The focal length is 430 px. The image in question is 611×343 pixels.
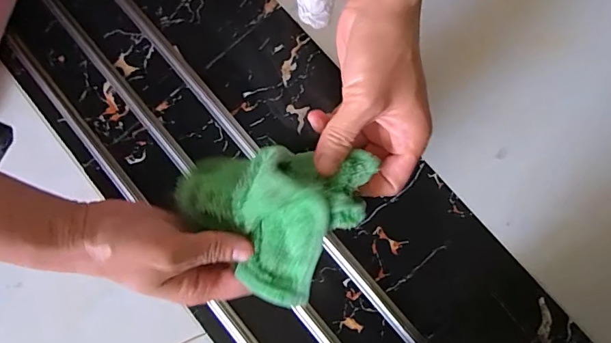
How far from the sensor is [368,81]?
0.245 m

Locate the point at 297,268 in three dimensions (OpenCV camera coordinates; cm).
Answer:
(-0.5, 6.3, 27.9)

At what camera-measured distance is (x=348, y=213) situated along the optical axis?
0.879 ft

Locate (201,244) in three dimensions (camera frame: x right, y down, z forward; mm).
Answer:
(-67, 47, 282)

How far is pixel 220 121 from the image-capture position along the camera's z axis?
0.411 meters

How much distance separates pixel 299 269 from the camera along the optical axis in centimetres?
27.9

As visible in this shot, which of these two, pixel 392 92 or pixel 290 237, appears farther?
pixel 290 237

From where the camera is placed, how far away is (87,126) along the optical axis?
0.419m

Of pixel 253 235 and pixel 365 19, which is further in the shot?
pixel 253 235

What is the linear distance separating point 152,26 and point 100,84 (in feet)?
0.250

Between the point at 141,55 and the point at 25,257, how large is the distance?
242 millimetres

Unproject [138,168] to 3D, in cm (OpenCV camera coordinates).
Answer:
(-15.8, -0.3, 41.1)

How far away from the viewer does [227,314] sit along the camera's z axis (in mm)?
382

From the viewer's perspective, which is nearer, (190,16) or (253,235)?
(253,235)

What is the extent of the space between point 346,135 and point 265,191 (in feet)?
0.199

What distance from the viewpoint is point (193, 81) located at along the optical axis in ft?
1.363

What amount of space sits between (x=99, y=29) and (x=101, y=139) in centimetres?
11.5

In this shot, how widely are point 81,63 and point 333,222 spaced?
32.1 centimetres

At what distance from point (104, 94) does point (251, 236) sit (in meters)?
0.238

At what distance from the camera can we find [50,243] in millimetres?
256

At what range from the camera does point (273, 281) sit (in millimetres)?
283

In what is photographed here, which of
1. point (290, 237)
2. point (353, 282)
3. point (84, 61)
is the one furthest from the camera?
point (84, 61)

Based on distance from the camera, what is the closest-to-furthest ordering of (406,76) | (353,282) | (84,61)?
(406,76) → (353,282) → (84,61)
